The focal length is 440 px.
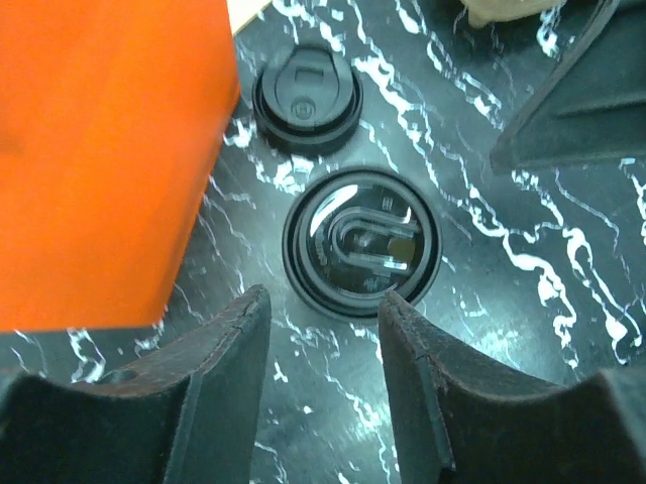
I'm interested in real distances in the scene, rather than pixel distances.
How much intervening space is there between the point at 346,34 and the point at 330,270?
0.26 meters

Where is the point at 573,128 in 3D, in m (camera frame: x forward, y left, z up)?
(0.190, -0.111, 0.050)

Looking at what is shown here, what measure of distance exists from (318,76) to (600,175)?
0.25 m

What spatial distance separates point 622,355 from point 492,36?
0.29 m

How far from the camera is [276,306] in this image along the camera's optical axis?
345 mm

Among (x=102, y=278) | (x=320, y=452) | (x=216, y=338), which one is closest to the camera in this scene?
(x=216, y=338)

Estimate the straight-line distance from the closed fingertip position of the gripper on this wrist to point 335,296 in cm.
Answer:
8.2

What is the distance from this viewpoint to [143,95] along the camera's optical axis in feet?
0.70

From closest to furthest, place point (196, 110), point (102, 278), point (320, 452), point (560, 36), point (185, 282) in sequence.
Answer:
point (102, 278) < point (196, 110) < point (320, 452) < point (185, 282) < point (560, 36)

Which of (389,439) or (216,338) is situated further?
(389,439)

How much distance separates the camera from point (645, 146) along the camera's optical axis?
17.4 cm

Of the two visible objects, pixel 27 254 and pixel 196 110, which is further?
pixel 196 110

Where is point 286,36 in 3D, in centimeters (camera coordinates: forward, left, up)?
(38.8, 3.3, 18.2)

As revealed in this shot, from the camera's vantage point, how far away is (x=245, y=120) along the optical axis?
14.68 inches

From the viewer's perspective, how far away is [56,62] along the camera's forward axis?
0.15m

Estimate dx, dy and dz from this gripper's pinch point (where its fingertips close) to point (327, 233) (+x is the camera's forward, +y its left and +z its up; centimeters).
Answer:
(7.9, -0.3, 2.4)

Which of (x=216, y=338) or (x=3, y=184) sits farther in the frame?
(x=3, y=184)

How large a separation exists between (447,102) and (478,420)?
36.5 cm

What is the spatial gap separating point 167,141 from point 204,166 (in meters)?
0.08

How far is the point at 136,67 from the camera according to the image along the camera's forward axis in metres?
0.20

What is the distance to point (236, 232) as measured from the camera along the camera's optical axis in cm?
35.5

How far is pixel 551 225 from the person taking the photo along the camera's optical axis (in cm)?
35.7

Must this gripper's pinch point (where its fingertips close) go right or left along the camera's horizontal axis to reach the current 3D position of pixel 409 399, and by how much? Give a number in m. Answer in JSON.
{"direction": "right", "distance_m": 0.019}

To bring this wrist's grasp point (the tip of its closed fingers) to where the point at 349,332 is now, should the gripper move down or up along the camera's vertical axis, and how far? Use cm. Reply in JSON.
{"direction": "down", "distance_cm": 5.2}

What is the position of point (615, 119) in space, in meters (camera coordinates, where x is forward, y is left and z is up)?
(0.181, -0.124, 0.052)

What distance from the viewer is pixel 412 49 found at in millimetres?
386

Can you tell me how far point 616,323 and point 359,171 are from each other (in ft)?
0.86
